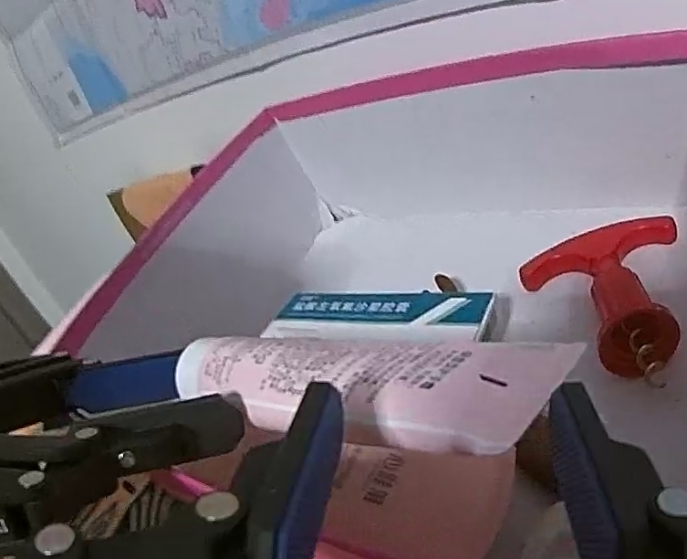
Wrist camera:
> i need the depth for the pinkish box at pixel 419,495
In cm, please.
18.9
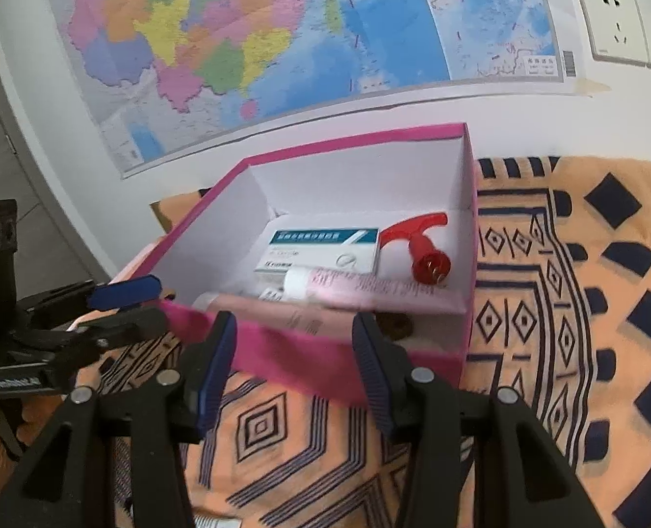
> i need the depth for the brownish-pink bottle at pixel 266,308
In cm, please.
24.6
